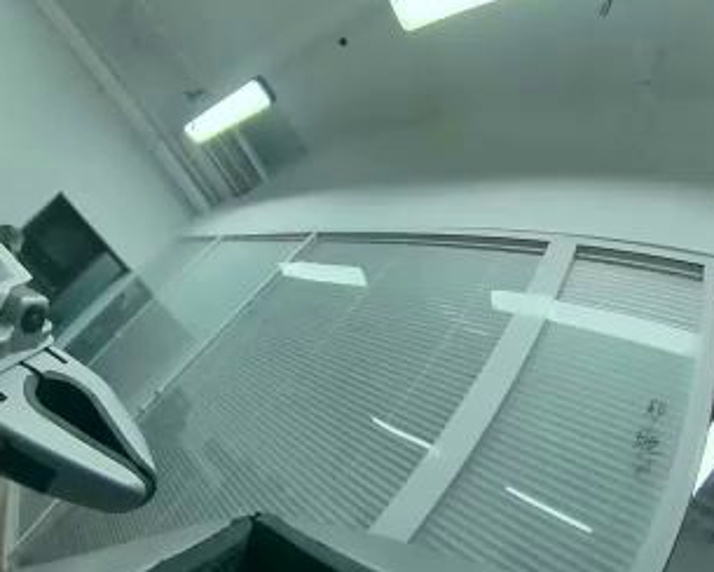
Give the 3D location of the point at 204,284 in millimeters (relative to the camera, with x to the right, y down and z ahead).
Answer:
(-1107, -32, 2441)

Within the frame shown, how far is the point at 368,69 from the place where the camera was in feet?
9.86

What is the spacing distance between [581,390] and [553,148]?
1479 mm

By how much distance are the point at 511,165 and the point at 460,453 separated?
5.184 ft

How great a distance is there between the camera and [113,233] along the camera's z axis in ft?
12.49

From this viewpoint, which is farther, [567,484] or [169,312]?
[169,312]

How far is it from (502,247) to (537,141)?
1.00 metres

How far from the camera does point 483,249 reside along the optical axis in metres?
1.45

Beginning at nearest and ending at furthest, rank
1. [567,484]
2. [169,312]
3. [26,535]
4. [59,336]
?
[567,484], [26,535], [169,312], [59,336]

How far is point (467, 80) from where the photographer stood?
265.5 centimetres

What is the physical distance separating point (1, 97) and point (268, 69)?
335.4 cm

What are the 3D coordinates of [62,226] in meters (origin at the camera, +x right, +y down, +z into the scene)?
(-3.547, -0.897, 3.407)

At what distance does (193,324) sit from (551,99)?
2.86 m

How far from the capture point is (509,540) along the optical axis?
64.4 cm

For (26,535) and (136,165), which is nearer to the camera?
(26,535)

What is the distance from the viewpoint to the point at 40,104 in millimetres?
3132

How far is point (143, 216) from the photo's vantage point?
4.05 metres

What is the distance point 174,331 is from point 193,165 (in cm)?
302.5

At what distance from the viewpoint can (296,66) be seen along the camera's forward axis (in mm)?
3317

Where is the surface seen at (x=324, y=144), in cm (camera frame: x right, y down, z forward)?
(-31.2, -156.1, 385.7)

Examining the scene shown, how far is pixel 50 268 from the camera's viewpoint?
10.983 ft

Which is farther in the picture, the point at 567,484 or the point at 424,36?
the point at 424,36

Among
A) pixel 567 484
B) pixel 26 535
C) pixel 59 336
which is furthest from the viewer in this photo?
pixel 59 336
